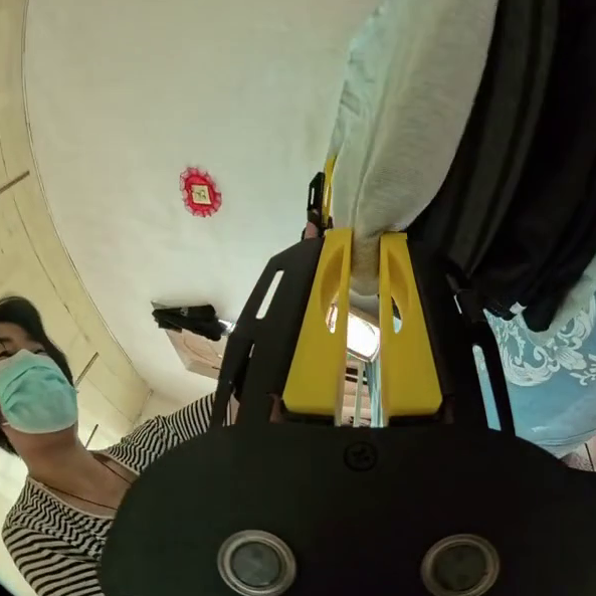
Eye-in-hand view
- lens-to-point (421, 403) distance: 6.1 centimeters
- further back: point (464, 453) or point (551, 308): point (551, 308)
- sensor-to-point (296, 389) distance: 7.0 centimeters
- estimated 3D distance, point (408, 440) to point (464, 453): 1.2 centimeters
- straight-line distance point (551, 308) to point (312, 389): 26.7 centimeters
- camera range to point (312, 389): 6.9 centimeters
